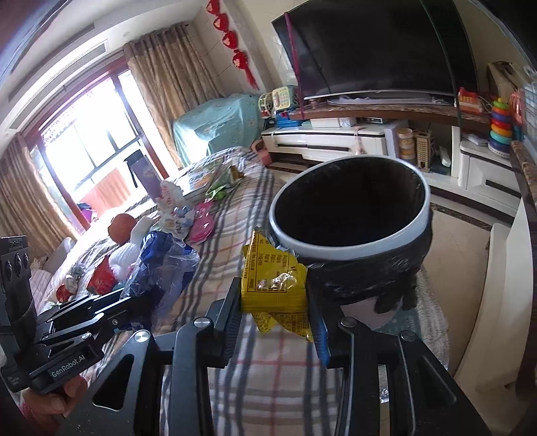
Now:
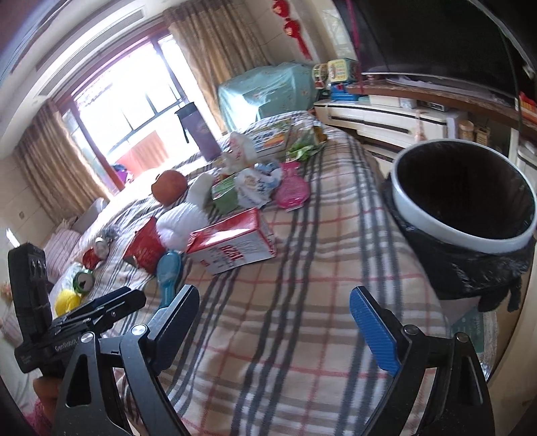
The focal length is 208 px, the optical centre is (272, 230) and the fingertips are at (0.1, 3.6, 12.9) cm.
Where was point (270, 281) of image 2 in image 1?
[179, 298]
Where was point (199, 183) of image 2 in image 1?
[140, 226]
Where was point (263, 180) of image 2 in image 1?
[179, 221]
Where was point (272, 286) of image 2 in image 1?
[179, 301]
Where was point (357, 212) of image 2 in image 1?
[243, 240]
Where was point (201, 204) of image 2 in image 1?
[140, 243]
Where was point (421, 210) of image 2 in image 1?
[283, 234]
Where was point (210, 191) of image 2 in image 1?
[148, 232]
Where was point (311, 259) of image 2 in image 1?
[206, 279]
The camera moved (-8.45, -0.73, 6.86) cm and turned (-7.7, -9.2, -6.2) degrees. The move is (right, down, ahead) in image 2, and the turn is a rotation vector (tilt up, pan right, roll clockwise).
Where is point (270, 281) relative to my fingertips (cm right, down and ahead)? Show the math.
Match in image 1: (179, 298)
Lens distortion: too large to triangulate
Depth ≈ 19.5 cm
Right of the camera ≈ -0.2 cm
Down from the camera ≈ 5.0 cm
Offset = (right, down, depth) - fingertips = (-0.2, 5.0, 19.5) - (0.1, 3.6, 12.9) = (-0.3, 1.4, 6.6) cm
Is that point where the fingertips would close? no
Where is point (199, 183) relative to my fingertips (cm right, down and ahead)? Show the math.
Match in image 1: (140, 226)
Lens distortion: too large to triangulate
Depth ≈ 32.2 cm
Right of the camera ≈ -12.1 cm
Down from the camera ≈ -7.7 cm
Offset = (right, down, depth) - fingertips = (-12.1, -7.7, 32.2) - (0.1, 3.6, 12.9) = (-12.2, -11.3, 19.3) cm
Is that point where the fingertips would close? no
